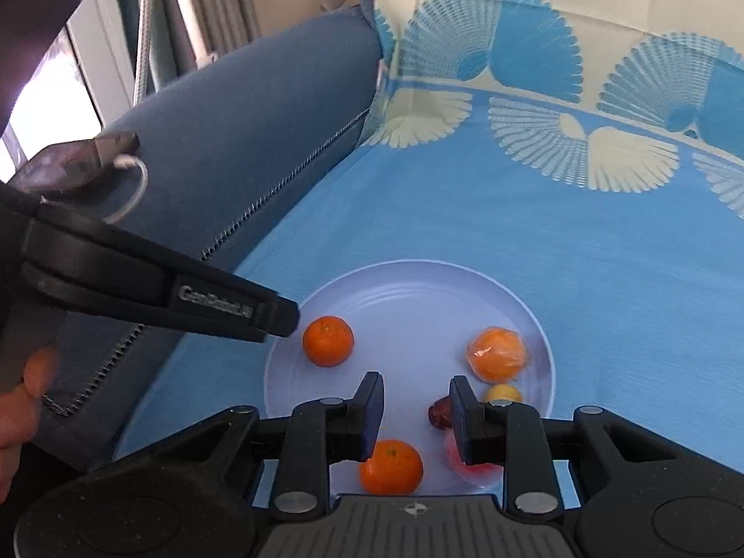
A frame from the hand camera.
gripper opening for the plastic-wrapped orange fruit near <498, 352> - 3.8 cm
the wrinkled brown date near <434, 409> distance from lens - 25.8 cm
estimated depth of the plastic-wrapped orange fruit near <498, 352> - 26.4 cm
